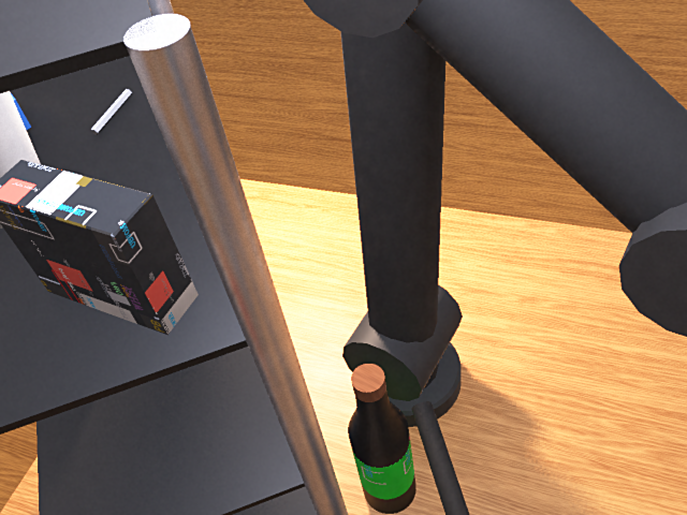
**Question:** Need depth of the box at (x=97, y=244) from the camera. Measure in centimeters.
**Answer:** Around 30.2 centimetres.

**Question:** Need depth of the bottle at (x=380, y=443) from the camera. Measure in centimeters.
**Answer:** Around 65.3 centimetres.

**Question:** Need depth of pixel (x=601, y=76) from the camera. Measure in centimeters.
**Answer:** Around 41.3 centimetres.

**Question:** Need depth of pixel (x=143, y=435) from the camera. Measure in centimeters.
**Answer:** Around 49.3 centimetres.

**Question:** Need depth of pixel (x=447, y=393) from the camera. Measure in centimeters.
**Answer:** Around 81.4 centimetres.

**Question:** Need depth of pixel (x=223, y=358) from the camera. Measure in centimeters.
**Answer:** Around 52.8 centimetres.

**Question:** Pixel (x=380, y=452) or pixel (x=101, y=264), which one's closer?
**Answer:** The closer one is pixel (x=101, y=264).

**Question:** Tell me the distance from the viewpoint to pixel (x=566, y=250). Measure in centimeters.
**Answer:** 98.1 centimetres.

